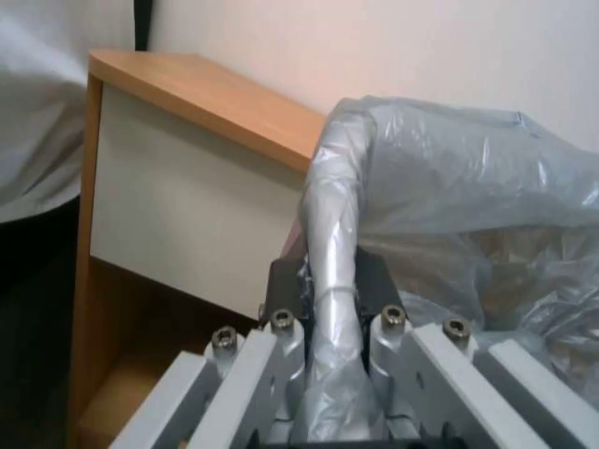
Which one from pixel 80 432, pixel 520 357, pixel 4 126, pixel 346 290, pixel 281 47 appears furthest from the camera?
pixel 281 47

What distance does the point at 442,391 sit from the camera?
2.96 inches

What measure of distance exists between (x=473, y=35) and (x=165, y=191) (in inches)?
23.22

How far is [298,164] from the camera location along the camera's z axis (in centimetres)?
30.2

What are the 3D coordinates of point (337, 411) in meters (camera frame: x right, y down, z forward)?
(0.012, 0.043, 0.094)

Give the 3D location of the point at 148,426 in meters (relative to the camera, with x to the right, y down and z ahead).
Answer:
(-0.035, 0.034, 0.068)

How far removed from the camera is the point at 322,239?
0.385ft

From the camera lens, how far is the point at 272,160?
0.312m

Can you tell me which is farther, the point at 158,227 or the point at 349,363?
the point at 158,227

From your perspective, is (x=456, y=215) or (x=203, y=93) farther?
(x=203, y=93)

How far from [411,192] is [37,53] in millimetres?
370

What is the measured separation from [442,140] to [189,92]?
0.255 m

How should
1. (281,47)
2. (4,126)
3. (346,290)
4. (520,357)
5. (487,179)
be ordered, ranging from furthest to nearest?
1. (281,47)
2. (4,126)
3. (487,179)
4. (346,290)
5. (520,357)

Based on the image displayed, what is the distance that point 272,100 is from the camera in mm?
496

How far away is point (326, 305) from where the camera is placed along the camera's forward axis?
0.350 feet

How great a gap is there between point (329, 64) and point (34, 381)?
2.114 ft

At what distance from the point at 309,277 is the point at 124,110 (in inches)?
10.51

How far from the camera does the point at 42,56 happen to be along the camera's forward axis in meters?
0.307

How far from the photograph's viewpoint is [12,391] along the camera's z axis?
0.451 meters

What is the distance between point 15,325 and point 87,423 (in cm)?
14.9

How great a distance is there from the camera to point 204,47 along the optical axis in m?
0.579

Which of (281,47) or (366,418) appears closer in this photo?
(366,418)

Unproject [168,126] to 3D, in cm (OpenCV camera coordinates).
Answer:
(-13.1, -7.6, 30.2)
